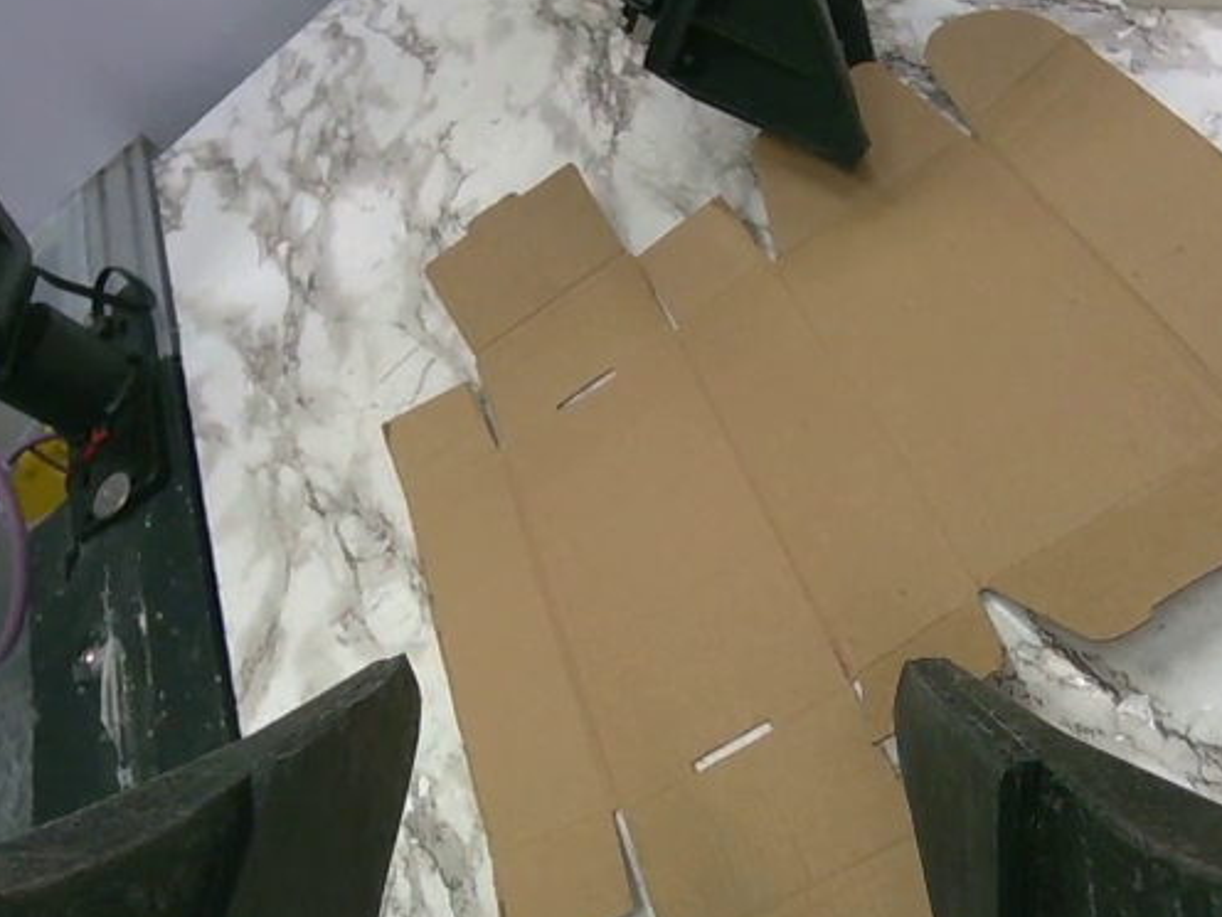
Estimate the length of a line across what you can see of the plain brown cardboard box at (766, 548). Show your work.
Real size ≈ 35.9 cm
Edge pixels: (498, 883), (1135, 89)
Size in pixels = √((1135 − 498)² + (883 − 89)²) = 1018 px
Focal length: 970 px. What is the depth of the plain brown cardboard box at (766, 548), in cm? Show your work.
Depth = focal length × real size / size in pixels = 970 × 35.9 / 1018 = 34.2 cm
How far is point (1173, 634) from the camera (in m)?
0.27
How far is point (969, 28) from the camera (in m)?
0.39
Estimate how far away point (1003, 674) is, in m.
0.28
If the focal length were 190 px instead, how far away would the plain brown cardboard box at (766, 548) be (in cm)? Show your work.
Depth = focal length × real size / size in pixels = 190 × 35.9 / 1018 = 6.7 cm
